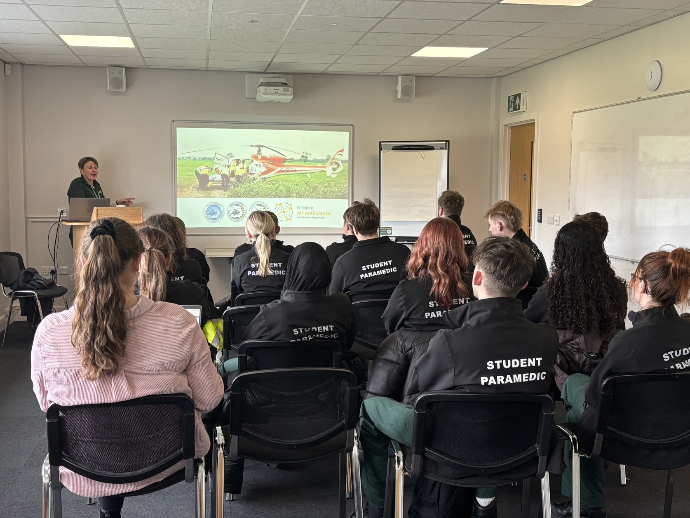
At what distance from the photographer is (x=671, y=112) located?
4931 mm

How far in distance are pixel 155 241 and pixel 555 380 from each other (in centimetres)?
203

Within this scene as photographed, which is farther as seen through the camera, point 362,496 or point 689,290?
point 362,496

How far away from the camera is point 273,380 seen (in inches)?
88.5

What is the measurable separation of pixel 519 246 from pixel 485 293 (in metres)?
0.22

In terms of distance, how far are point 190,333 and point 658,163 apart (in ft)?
13.9

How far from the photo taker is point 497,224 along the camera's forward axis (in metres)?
4.37

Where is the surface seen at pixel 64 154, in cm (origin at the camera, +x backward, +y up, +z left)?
(-739, 116, 311)

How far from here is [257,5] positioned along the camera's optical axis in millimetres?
4677

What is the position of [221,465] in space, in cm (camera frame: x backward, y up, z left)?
(-232, -72, 43)

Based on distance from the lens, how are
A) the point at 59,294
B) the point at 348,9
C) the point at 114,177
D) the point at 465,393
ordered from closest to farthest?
the point at 465,393
the point at 348,9
the point at 59,294
the point at 114,177

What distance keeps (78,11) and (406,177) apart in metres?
4.13

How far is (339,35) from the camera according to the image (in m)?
5.67

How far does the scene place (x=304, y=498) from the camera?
304 cm

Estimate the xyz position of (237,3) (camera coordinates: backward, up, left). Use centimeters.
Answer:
(-462, 177, 75)

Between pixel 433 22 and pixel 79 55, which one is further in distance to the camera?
pixel 79 55

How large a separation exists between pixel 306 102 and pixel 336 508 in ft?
18.8

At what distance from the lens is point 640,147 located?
530 cm

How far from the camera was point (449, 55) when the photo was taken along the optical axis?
6.65 metres

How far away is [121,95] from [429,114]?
3571 millimetres

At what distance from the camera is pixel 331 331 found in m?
2.86

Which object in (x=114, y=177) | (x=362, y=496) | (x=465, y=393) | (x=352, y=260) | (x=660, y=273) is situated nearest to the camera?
(x=465, y=393)

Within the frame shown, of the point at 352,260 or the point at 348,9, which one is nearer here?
the point at 352,260
